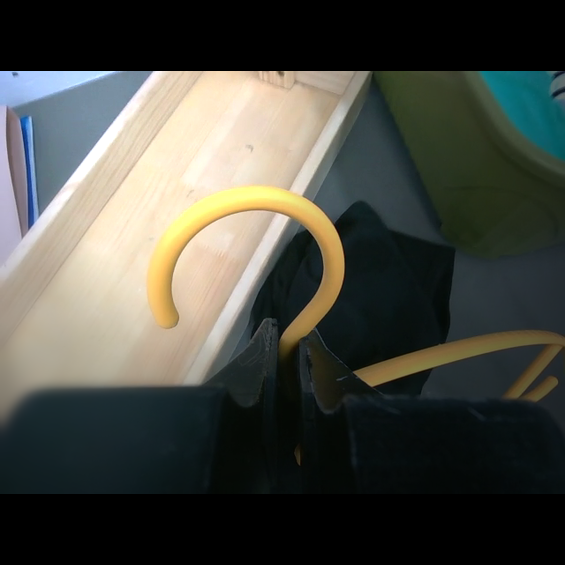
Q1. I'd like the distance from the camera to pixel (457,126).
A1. about 0.272 m

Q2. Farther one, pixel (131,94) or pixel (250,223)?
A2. pixel (131,94)

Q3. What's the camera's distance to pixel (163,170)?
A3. about 0.419 m

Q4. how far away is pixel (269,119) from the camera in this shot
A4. about 0.437 m

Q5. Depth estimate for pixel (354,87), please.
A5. about 0.388 m

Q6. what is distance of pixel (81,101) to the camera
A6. about 0.470 m

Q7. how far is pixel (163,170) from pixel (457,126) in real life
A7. about 0.323 m

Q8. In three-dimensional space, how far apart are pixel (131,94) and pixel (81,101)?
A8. about 0.068 m

